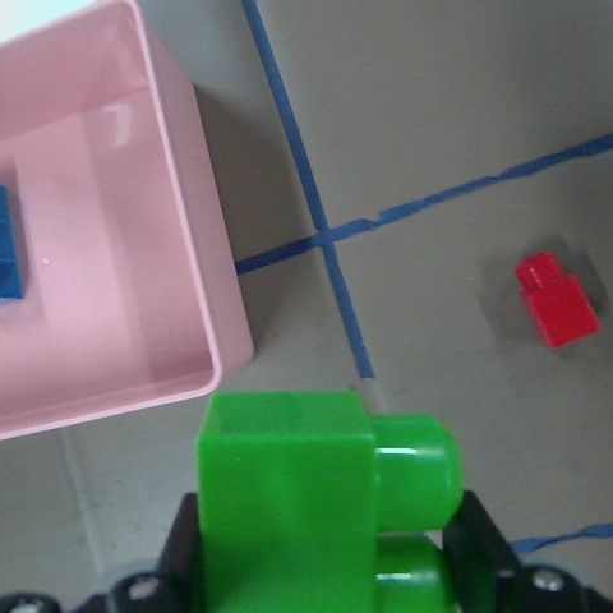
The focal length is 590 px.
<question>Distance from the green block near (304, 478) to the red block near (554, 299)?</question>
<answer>291 millimeters</answer>
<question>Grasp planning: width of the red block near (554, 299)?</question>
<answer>33 millimeters</answer>
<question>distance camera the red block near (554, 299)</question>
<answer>362 millimeters</answer>
